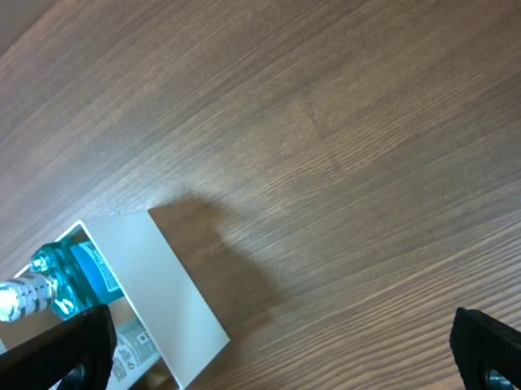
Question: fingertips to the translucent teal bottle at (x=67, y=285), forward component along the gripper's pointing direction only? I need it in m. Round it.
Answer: 0.17

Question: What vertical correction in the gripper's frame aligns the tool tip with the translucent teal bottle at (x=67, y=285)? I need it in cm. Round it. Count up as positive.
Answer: -13

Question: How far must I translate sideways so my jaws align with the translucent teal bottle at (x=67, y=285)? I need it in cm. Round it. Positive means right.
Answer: -19

